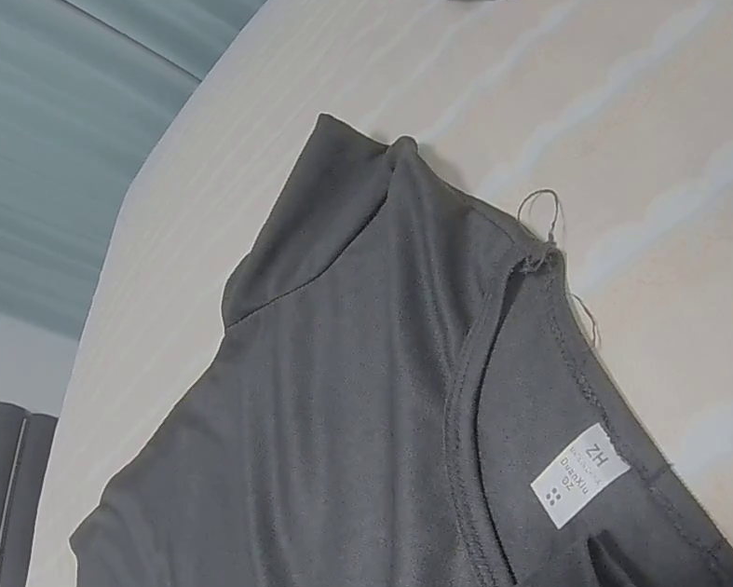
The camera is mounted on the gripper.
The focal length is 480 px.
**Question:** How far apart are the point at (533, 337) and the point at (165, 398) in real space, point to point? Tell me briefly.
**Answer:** ~0.376 meters

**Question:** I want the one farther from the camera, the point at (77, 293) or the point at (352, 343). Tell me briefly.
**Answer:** That would be the point at (77, 293).

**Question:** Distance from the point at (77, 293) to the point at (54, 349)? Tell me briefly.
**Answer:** Looks like 0.380 meters.

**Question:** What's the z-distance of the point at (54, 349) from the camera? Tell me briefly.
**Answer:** That's 2.269 meters.

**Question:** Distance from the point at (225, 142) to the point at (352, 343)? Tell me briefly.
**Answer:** I get 0.528 meters.

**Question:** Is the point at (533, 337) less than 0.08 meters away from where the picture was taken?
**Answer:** no

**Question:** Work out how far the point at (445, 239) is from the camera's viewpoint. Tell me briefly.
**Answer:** 0.222 meters from the camera.

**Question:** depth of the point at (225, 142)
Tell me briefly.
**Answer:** Looks like 0.681 meters.

